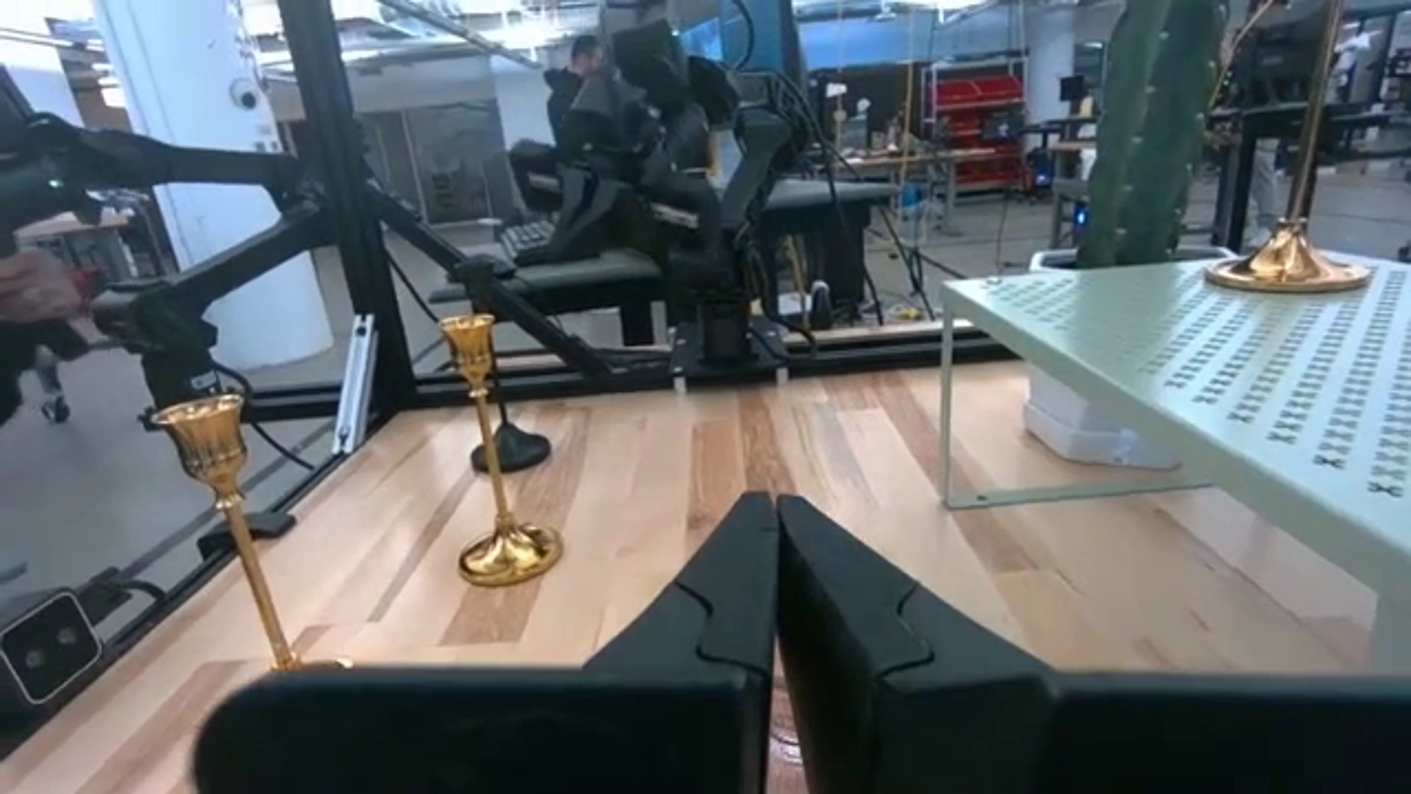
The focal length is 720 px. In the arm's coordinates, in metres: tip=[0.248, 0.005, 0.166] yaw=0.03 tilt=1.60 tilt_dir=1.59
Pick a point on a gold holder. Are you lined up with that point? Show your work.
Gold holder: at (516, 552)
Where the gripper would land if it went straight down: below the picture
Gap right in the picture ≈ -0.146 m
Gap up in the picture ≈ 0.305 m
Picture right, in the arm's axes = (cos(yaw), sin(yaw)) = (cos(0.03), sin(0.03)) = (1.000, 0.030)
Picture up, in the arm's axes = (-sin(yaw), cos(yaw)) = (-0.030, 1.000)
Move = gap right * picture right + gap up * picture up = -0.146 * (1.000, 0.030) + 0.305 * (-0.030, 1.000) = (-0.155, 0.301) m
New position = tip + move = (0.248, 0.005) + (-0.155, 0.301) = (0.093, 0.306) m
Distance to move = sqrt((-0.155)^2 + 0.301^2) = 0.339 m
Lined up (within 0.02 m)? 0.339 >= 0.02, so no
